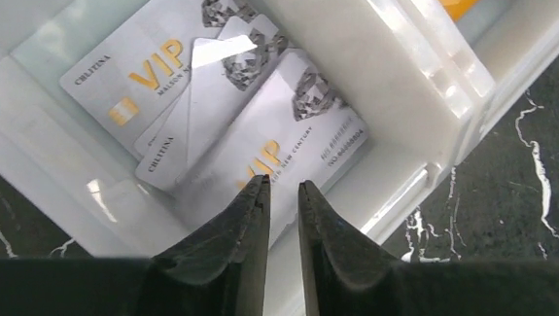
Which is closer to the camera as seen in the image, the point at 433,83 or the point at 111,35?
the point at 433,83

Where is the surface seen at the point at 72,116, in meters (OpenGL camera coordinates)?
(-0.088, 0.018, -0.180)

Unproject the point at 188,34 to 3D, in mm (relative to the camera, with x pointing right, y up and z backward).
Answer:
(-41, 56, -187)

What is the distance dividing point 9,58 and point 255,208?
0.419 ft

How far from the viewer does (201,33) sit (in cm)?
18.8

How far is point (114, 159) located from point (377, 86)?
117mm

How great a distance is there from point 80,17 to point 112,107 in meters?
0.04

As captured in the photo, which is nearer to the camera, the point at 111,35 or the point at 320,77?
the point at 111,35

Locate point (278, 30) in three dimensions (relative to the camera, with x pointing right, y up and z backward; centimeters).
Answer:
(0.0, 6.0, -19.5)

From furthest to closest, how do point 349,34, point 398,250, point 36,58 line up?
point 398,250 → point 36,58 → point 349,34

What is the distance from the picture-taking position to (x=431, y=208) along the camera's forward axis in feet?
0.77

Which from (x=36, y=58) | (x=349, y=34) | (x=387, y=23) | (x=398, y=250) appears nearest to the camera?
(x=387, y=23)

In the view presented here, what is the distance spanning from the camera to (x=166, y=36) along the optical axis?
185 mm

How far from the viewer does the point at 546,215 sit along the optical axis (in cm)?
25.6

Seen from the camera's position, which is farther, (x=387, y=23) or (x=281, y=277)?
(x=281, y=277)

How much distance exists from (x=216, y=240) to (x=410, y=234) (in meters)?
0.17

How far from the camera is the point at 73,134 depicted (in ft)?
0.57

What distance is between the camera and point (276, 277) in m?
0.19

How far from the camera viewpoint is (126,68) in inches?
7.18

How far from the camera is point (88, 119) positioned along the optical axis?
18.2 centimetres

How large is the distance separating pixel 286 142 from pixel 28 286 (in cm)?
17.0

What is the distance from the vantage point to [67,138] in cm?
16.4

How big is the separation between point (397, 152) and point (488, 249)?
0.10 m
